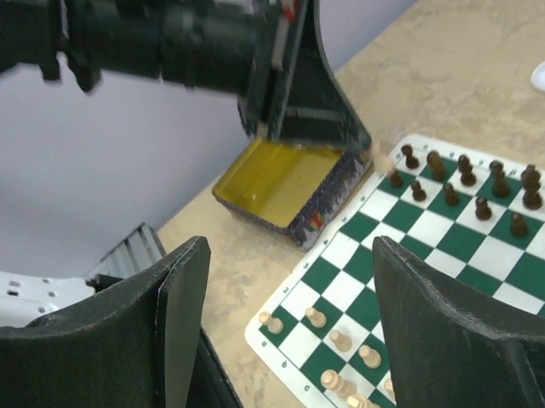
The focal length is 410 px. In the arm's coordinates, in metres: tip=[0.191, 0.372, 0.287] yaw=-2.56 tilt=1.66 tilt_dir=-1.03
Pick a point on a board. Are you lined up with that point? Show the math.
Board: pixel (451, 243)
Where the gripper would land if it went straight down: below the image
Offset right in the image ≈ 0.047 m
Offset up in the image ≈ 0.169 m
Image right, in the arm's axes = (cos(yaw), sin(yaw)) = (cos(-2.56), sin(-2.56)) = (-0.836, -0.549)
Image up, in the arm's axes = (-sin(yaw), cos(yaw)) = (0.549, -0.836)
Move = offset right * image right + offset up * image up = 0.047 * (-0.836, -0.549) + 0.169 * (0.549, -0.836) = (0.053, -0.167) m
Target = tip + move = (0.191, 0.372) + (0.053, -0.167) = (0.244, 0.205) m
Distance to move = sqrt(0.053^2 + (-0.167)^2) = 0.175 m
Lined up (within 0.02 m)? 0.175 >= 0.02, so no
